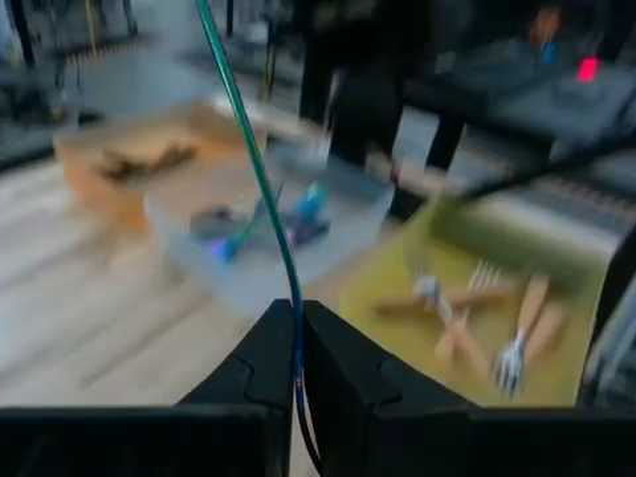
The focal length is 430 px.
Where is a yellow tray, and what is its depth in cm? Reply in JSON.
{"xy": [461, 233], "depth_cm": 52.6}
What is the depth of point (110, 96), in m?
3.325
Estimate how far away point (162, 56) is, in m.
4.261
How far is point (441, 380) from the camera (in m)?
0.382
